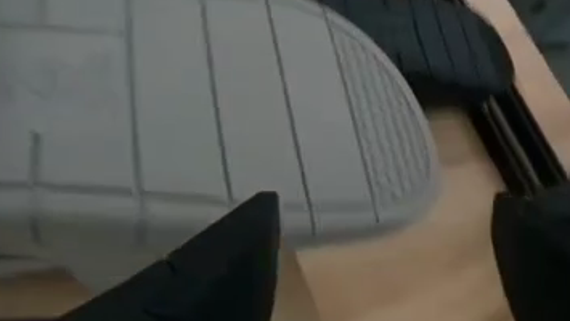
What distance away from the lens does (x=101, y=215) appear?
0.490 ft

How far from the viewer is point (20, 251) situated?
0.154 metres

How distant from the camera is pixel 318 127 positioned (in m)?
0.185

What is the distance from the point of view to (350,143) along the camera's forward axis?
0.611ft

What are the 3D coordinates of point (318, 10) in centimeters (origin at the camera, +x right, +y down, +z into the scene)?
(1.4, -6.2, 21.1)

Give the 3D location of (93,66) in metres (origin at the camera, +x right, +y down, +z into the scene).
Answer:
(-0.057, -0.029, 0.162)

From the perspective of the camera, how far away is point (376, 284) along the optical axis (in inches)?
16.04

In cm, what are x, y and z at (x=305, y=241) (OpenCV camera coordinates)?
(0.7, 2.6, 17.1)

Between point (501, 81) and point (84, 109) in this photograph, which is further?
point (501, 81)

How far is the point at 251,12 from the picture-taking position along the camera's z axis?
19.7cm

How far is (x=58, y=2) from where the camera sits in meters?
0.164

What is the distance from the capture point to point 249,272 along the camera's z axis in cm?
8.4

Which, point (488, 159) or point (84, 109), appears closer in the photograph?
point (84, 109)

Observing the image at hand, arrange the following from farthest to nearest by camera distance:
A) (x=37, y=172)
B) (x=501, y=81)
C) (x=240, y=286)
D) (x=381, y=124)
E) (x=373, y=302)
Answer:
(x=501, y=81), (x=373, y=302), (x=381, y=124), (x=37, y=172), (x=240, y=286)

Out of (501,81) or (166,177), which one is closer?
(166,177)

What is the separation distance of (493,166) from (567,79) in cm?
208.5

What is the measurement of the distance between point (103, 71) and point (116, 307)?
11.4cm

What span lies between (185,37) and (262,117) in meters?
0.038

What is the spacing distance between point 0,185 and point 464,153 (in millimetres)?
448

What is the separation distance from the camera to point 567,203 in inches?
18.57

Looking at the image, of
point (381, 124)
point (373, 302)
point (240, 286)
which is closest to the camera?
point (240, 286)

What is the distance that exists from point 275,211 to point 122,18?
105 mm
